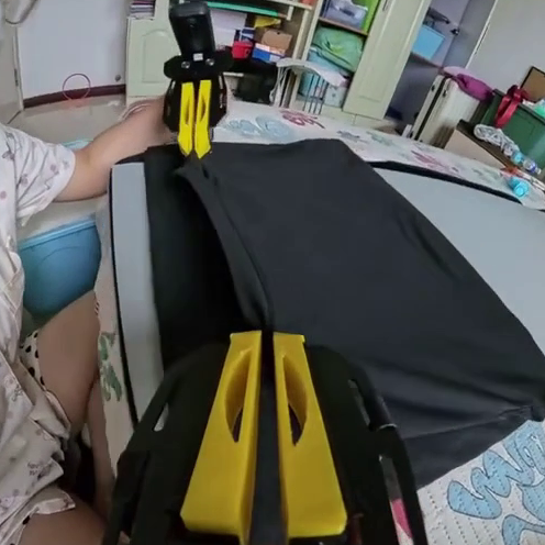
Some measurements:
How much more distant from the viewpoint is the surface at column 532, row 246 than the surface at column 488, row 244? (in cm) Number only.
10.0

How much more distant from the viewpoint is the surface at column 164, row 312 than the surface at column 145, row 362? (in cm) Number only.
3.2

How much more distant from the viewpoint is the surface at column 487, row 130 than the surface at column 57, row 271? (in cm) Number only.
93.5

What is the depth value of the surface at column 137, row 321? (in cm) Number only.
22.3

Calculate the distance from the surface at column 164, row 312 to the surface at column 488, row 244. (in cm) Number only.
56.0

